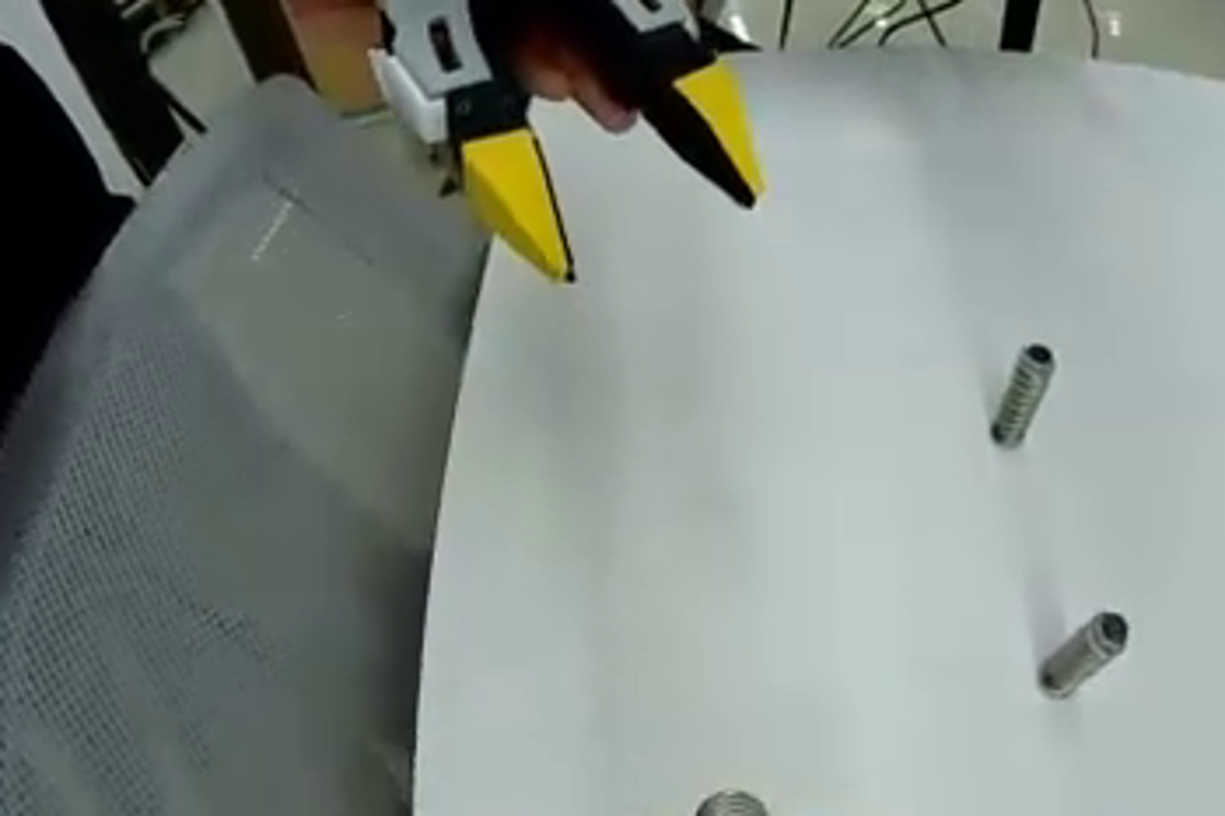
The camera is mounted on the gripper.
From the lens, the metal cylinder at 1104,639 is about 21.5 cm away.
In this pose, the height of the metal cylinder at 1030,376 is 5.6 cm.
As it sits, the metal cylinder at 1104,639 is 5.7 cm tall.
